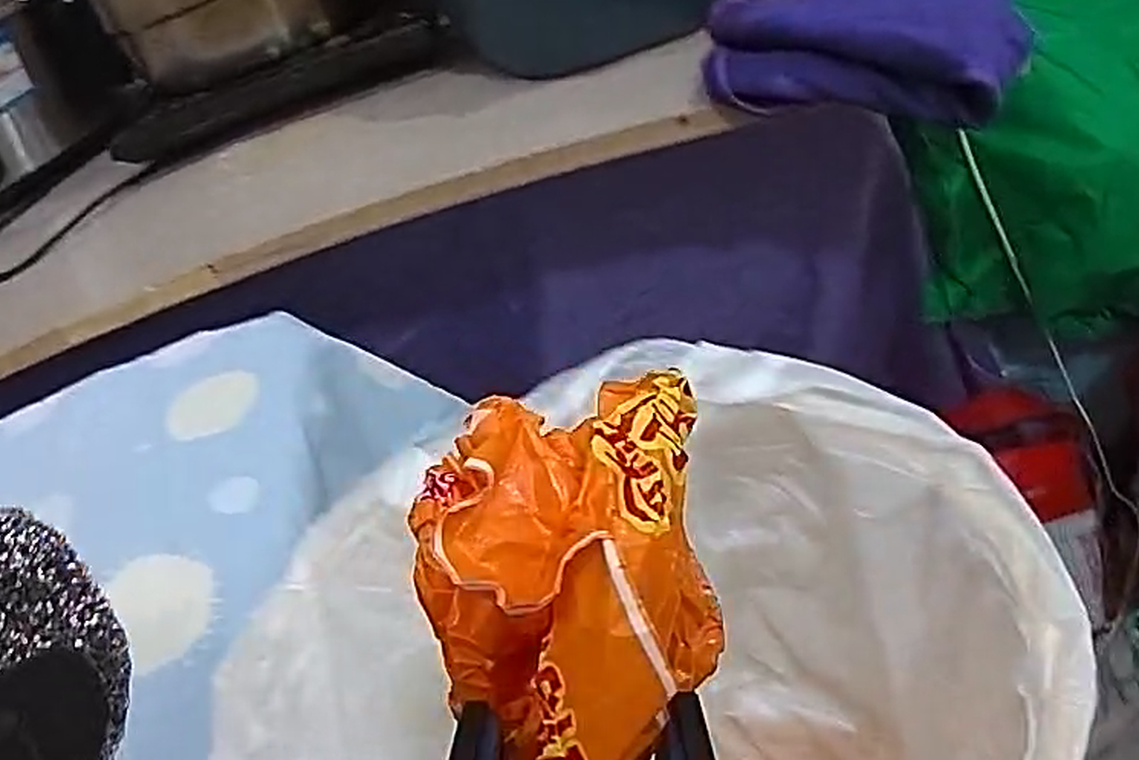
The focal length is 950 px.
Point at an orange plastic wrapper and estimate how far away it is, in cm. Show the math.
Position in the image: (571, 606)
Edge pixels: (454, 705), (709, 673)
Apparent size = sqrt((709 - 454)**2 + (705 - 673)**2) = 257 px
Actual size ~ 3.3 cm
Depth = focal length * actual size / apparent size = 950 * 3.3 / 257 = 12.2 cm
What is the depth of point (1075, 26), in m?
0.631
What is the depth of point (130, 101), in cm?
85.7
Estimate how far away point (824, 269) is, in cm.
67.8
